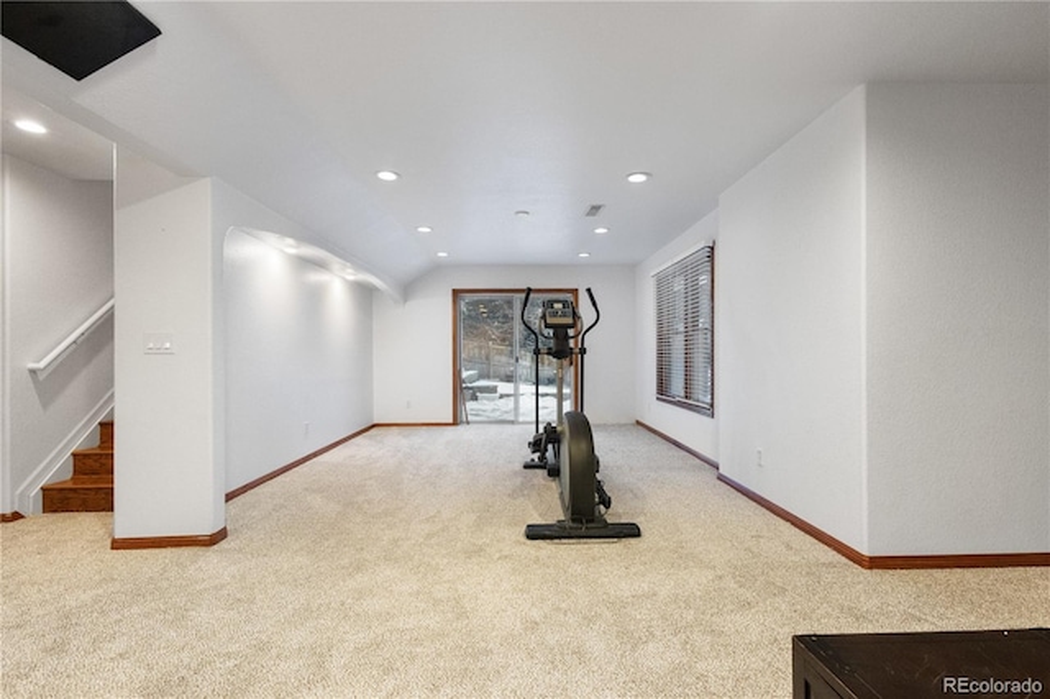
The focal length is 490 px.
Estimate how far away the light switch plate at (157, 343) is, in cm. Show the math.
Opposite edges: (143, 343), (173, 343)
True size: about 17.1 cm
Size in pixels = 173 - 143 = 30 px
Distance from the camera = focal length * true size / size in pixels = 490 * 17.1 / 30 = 279.3 cm
